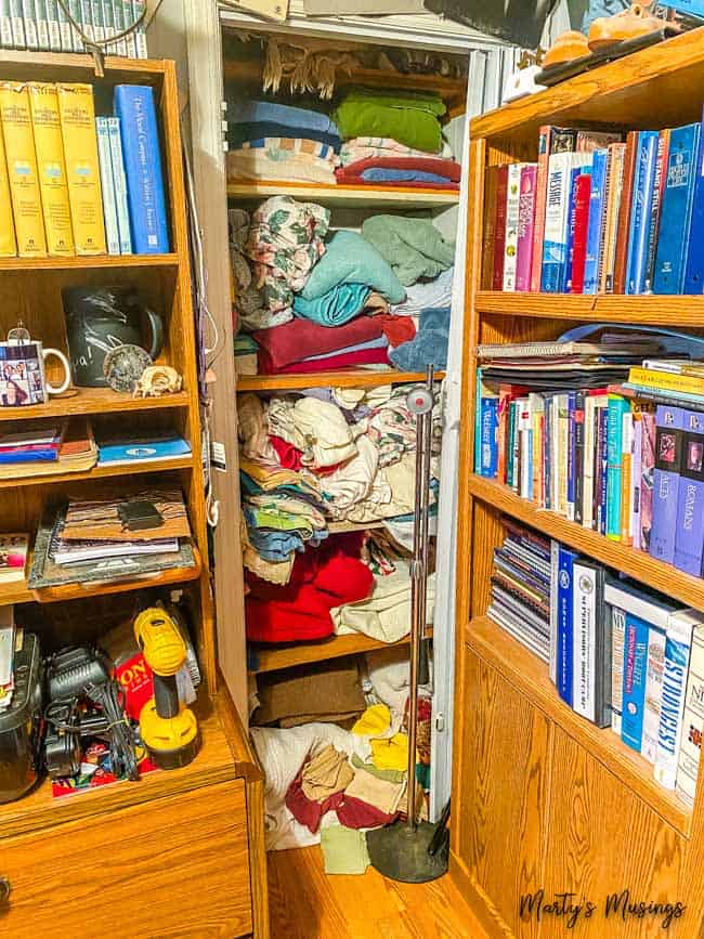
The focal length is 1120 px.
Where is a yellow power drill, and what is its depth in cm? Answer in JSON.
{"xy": [165, 704], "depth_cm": 179.9}
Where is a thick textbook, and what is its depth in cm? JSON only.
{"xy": [143, 169], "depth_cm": 174.1}
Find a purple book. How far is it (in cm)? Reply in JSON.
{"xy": [666, 481], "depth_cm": 162.2}
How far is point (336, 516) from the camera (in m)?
2.291
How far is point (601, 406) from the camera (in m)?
1.738
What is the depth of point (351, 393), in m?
2.270
